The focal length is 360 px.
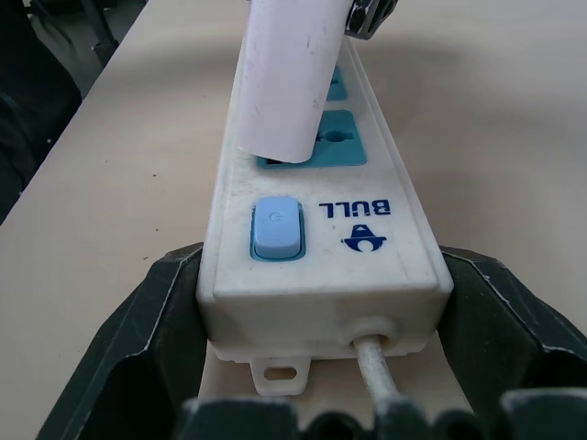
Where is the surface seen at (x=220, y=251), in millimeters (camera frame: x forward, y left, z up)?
(84, 16, -7)

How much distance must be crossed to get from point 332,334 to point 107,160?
15.5 centimetres

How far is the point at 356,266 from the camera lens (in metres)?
0.08

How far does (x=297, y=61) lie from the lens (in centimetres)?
8.3

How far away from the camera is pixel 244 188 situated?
99 millimetres

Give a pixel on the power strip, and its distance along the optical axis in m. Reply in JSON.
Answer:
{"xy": [322, 267], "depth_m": 0.080}

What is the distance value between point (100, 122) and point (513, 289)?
22.3 cm

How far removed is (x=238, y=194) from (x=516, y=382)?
7.3cm

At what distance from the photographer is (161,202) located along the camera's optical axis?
15.9 centimetres

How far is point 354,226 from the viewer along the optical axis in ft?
0.29

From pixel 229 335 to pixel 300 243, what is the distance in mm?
27

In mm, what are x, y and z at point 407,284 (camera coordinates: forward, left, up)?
(77, -25, -14)

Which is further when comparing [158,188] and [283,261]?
[158,188]

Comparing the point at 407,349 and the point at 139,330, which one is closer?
the point at 139,330

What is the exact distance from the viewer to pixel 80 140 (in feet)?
0.65

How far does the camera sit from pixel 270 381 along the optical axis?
0.10 meters

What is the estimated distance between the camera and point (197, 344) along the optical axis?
0.08 meters

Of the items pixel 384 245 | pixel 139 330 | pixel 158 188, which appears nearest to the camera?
pixel 139 330

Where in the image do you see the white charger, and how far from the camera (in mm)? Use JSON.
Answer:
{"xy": [285, 77], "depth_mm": 85}
